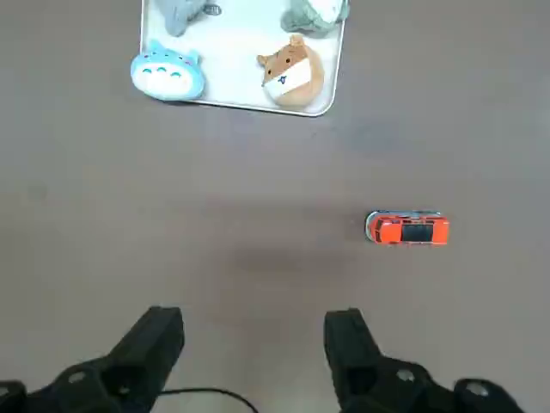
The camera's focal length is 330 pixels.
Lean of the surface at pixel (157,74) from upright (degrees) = 75 degrees
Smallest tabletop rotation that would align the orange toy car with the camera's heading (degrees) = 90 degrees
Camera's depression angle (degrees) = 80 degrees
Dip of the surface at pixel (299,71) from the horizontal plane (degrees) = 6 degrees
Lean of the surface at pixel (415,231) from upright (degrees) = 89 degrees
